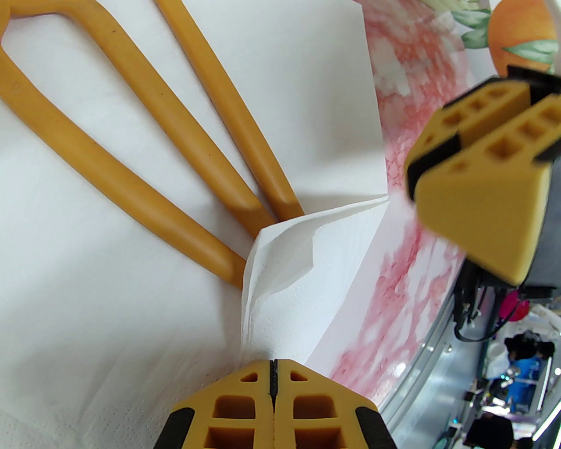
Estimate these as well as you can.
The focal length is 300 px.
What depth would a depth sensor at the camera report for point (466, 318)? Give it in cm.
28.0 centimetres
What depth would a depth sensor at the camera report for point (477, 305)? Give it in cm.
32.3 centimetres
What depth would a depth sensor at the camera report for point (462, 195)? Give it in cm.
6.0 centimetres
What depth would a depth sensor at the camera report for point (189, 215)? Give it in cm.
7.5 centimetres
What depth would a depth sensor at the camera report for point (84, 222)? Give it in cm.
5.7 centimetres
What depth would a depth sensor at the camera report for point (354, 79)? Give it in cm.
12.3 centimetres
